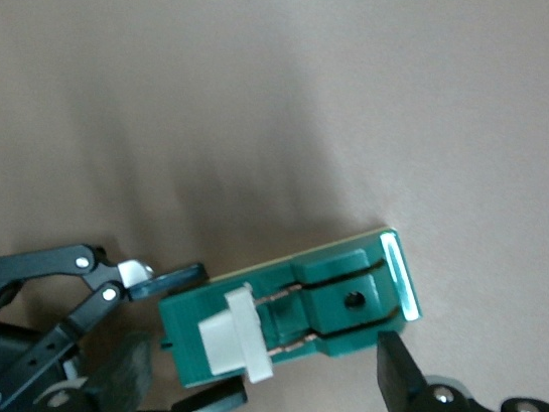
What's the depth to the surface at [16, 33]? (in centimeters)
The camera is 22.5 cm from the surface at [16, 33].
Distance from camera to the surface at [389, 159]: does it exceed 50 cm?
no
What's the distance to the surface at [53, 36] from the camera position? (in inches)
It's about 8.8 in away.
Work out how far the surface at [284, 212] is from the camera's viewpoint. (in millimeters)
Estimated at 208 mm.
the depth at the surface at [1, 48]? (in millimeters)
I'd say 226 mm.
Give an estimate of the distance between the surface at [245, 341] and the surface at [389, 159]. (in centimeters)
The distance is about 11.6 cm.
